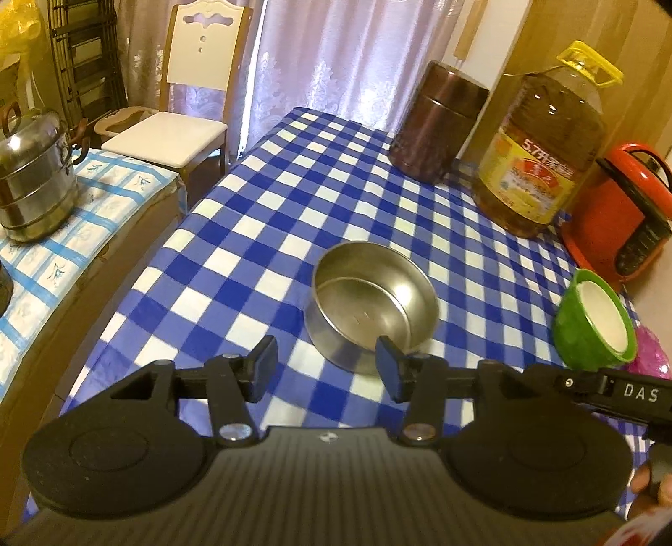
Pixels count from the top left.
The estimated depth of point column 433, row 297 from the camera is 26.3 centimeters.
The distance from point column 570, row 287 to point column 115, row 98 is 229.7 centimeters.
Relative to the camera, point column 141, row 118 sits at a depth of 142.8 centimeters.
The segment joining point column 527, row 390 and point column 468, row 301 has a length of 28.9 centimeters.
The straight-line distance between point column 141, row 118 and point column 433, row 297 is 186.2 centimeters.
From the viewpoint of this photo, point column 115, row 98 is 145.4 centimeters away.
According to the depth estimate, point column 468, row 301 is 34.0 centimeters from the camera.
